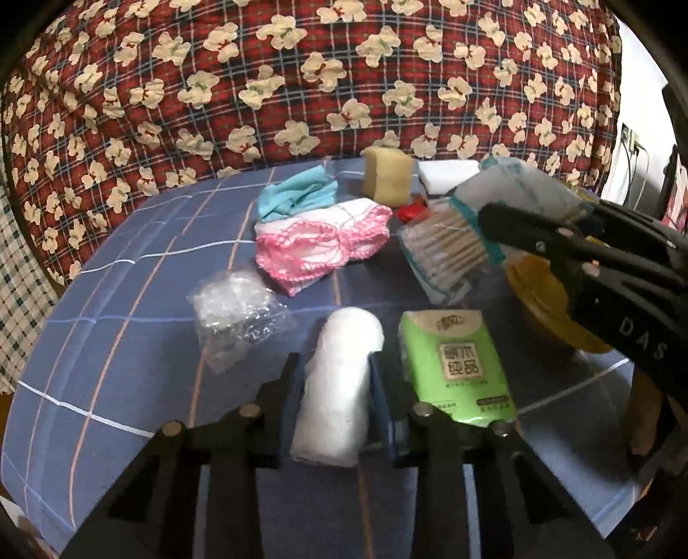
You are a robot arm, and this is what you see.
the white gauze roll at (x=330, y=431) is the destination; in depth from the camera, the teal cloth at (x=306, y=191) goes closer
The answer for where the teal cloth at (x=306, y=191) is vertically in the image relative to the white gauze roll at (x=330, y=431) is up.
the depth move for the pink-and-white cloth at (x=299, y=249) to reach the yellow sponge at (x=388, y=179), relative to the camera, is farther
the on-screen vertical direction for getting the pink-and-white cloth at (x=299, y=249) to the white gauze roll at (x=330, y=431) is down
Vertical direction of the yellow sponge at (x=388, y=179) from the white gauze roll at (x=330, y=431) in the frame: up
